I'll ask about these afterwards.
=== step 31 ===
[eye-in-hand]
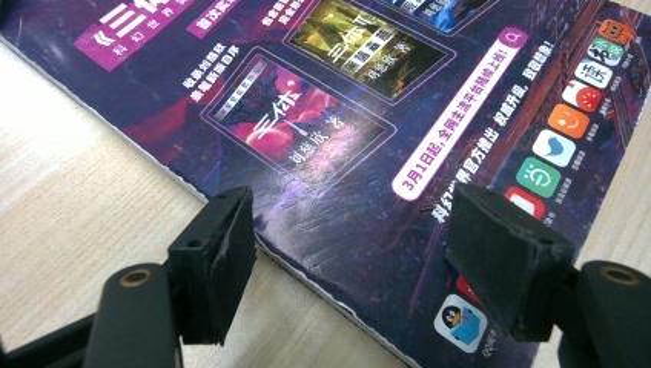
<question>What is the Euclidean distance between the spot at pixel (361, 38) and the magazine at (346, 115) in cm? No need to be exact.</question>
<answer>4 centimetres</answer>
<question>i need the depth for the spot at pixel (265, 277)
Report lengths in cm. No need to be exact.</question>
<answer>11 centimetres</answer>
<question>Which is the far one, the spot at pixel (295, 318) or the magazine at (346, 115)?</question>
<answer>the magazine at (346, 115)</answer>
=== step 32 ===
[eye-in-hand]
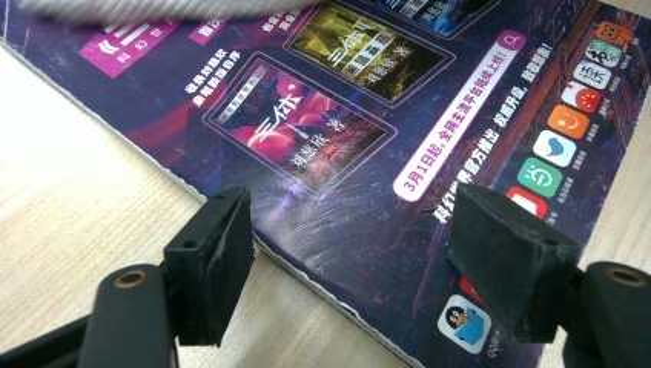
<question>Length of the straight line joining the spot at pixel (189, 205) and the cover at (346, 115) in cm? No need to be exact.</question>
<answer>7 centimetres</answer>
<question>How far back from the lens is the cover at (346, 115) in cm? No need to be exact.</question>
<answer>13 centimetres</answer>
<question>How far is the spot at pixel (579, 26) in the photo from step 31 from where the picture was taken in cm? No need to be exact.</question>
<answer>15 centimetres</answer>
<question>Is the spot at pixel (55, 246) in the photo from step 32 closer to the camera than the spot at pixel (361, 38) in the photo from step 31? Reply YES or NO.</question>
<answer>YES</answer>
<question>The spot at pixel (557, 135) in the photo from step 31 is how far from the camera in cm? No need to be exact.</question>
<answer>12 centimetres</answer>
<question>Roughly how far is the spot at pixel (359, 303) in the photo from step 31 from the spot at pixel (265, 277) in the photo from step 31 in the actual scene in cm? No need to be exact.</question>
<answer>3 centimetres</answer>
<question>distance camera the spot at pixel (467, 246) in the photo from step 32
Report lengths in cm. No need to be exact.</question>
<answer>8 centimetres</answer>
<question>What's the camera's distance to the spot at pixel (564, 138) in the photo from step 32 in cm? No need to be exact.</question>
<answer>12 centimetres</answer>
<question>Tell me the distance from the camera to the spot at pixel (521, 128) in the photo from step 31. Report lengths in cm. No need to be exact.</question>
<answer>12 centimetres</answer>
